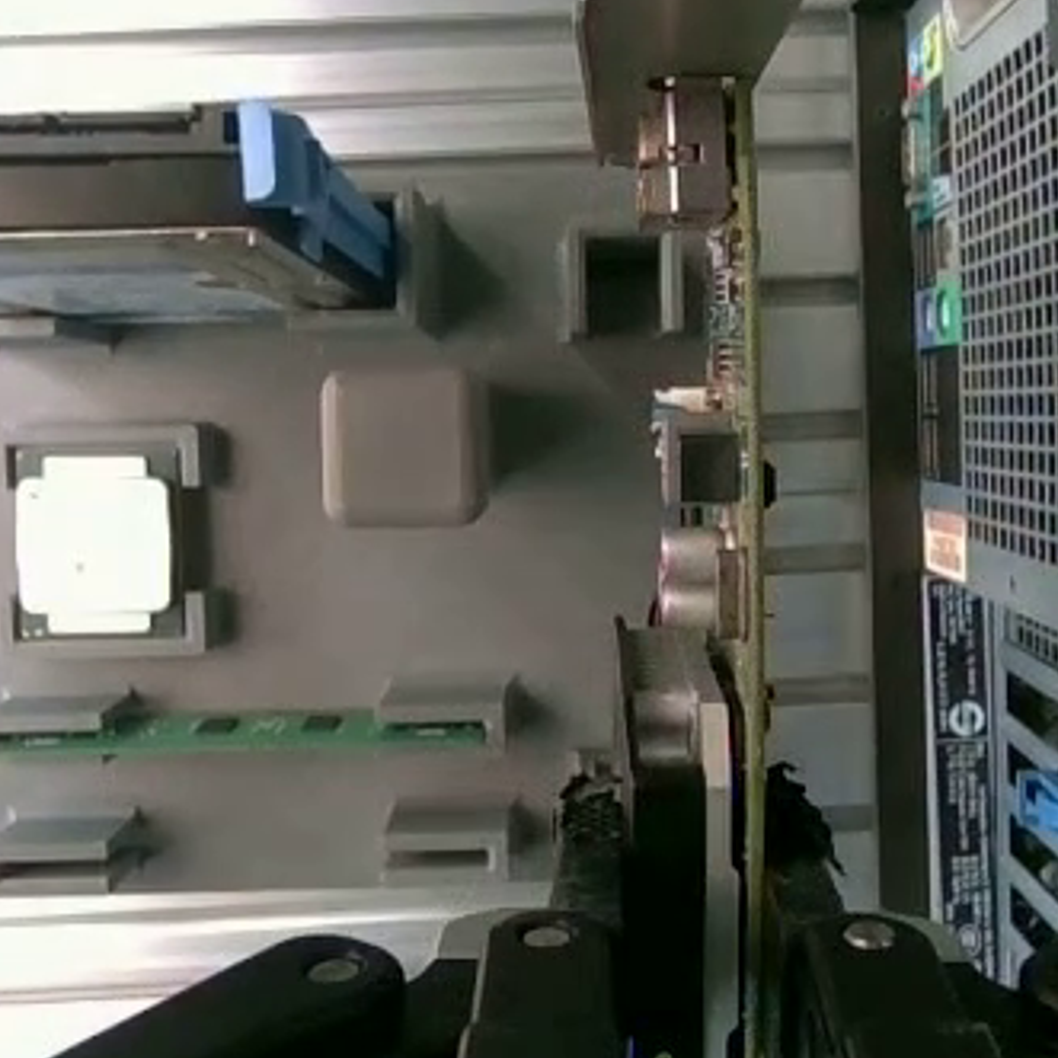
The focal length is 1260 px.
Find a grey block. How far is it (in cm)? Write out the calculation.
Location: (407, 429)
Edges: (400, 367), (407, 527)
Size in the image = sqrt((407 - 400)**2 + (527 - 367)**2) = 160 px
Real size ~ 2.9 cm
Depth = focal length * real size / size in the image = 1260 * 2.9 / 160 = 22.8 cm
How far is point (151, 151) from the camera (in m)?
0.215
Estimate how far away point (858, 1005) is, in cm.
9.4
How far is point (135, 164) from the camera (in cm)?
21.5
